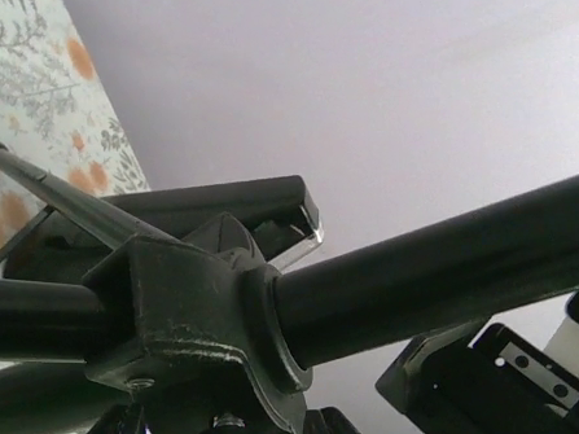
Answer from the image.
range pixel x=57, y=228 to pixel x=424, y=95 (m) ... 0.446
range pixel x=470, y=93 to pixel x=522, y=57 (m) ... 0.062
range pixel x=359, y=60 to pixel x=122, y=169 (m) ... 0.290
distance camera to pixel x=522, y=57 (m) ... 0.640
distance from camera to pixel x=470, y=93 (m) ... 0.652
